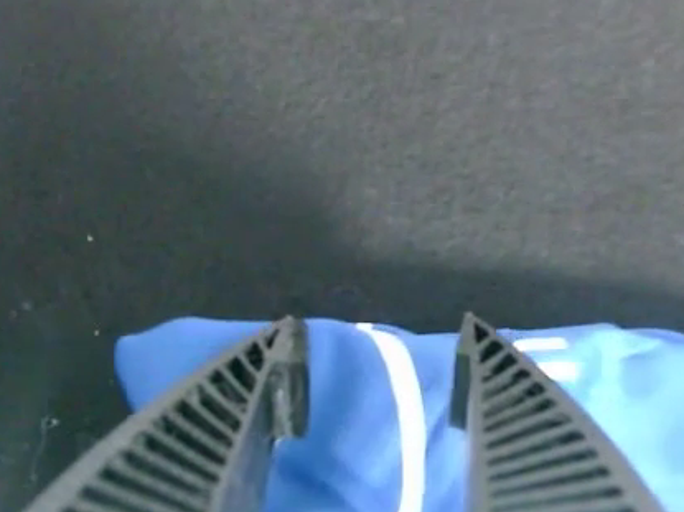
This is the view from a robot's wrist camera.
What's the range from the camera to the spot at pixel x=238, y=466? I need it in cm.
10.0cm.
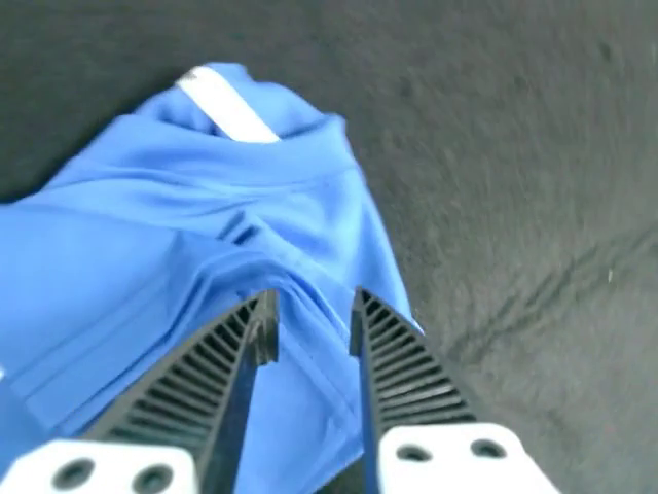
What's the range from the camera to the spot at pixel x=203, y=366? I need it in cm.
9.5cm.
